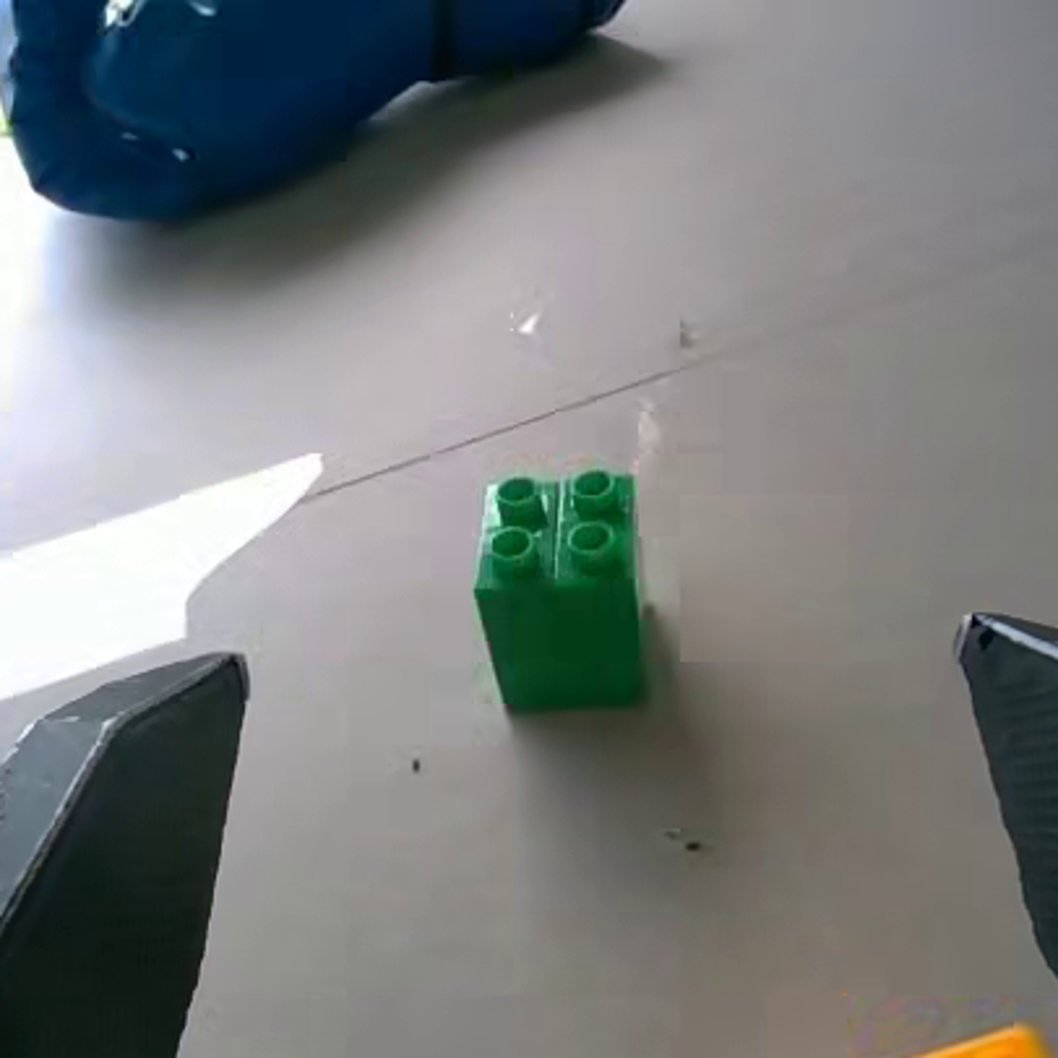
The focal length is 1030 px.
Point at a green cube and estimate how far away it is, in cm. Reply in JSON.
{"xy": [556, 592], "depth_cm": 19.5}
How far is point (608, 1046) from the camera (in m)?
0.166
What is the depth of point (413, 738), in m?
0.222
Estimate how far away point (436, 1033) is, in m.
0.173
